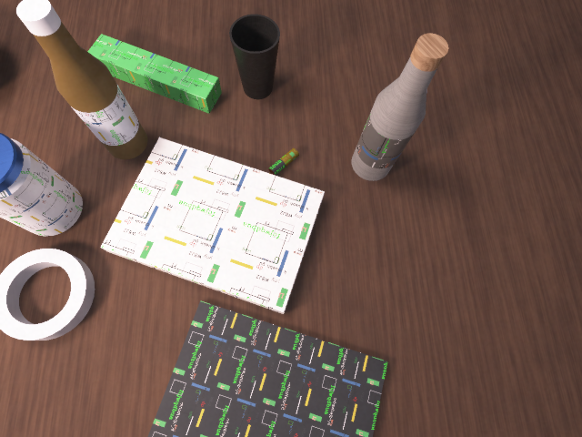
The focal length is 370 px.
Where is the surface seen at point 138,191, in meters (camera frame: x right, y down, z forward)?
(-0.207, -0.037, 0.504)

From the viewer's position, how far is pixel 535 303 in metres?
0.503

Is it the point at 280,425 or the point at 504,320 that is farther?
the point at 504,320

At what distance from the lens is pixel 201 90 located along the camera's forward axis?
549 mm

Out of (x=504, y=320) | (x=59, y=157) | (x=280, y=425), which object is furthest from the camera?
(x=59, y=157)

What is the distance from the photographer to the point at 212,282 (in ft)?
1.534

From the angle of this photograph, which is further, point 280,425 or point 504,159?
point 504,159

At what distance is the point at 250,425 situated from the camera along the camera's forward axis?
43.0 cm

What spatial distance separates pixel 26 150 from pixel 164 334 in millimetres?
264

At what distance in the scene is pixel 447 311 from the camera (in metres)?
0.494

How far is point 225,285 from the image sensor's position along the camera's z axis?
46.7cm

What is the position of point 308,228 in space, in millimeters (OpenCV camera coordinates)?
(24, 14, 497)

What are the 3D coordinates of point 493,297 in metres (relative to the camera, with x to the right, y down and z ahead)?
(0.275, 0.107, 0.503)

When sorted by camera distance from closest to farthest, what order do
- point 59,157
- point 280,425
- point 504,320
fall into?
point 280,425 → point 504,320 → point 59,157

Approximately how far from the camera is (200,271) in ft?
1.547

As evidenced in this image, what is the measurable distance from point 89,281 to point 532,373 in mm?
577

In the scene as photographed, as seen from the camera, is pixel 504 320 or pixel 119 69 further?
pixel 119 69

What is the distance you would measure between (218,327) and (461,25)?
0.657 meters

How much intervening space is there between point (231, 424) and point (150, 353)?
0.131 m

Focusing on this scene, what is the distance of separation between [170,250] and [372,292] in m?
0.272

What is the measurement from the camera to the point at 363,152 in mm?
503

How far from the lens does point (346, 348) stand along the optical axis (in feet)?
1.523

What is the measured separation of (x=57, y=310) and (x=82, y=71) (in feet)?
0.966
